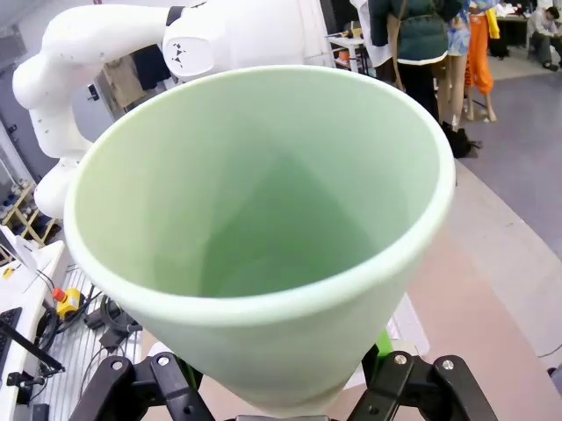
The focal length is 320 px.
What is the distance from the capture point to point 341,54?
9.227ft

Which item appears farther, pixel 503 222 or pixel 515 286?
pixel 503 222

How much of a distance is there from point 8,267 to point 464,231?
88.95 inches

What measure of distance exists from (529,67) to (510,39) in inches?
34.84

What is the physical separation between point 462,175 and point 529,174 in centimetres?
52.9

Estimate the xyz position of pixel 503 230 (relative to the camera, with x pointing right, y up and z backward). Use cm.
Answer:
(121.3, -4.5, -146.9)

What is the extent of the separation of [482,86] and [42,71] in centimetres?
281.1

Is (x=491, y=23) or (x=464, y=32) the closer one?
(x=464, y=32)

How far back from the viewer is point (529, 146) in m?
1.933

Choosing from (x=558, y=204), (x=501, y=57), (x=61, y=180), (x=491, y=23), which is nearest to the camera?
(x=61, y=180)

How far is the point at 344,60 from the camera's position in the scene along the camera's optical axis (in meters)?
2.749

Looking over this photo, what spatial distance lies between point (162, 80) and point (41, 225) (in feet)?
7.184

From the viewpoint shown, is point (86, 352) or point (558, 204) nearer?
point (86, 352)

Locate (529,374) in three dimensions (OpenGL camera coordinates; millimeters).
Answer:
(334, -207, -304)

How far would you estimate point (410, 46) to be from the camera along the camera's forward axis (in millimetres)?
1424

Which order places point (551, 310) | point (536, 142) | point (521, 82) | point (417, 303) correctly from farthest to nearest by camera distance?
point (521, 82) → point (536, 142) → point (551, 310) → point (417, 303)

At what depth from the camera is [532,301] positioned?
113.0cm

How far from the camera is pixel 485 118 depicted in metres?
2.348

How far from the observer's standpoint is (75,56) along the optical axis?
41.0 centimetres

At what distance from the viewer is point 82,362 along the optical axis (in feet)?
2.192

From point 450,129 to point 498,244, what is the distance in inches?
38.95

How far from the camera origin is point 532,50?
336.5cm

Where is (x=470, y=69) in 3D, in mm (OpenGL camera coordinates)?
(1546, 1261, -2112)
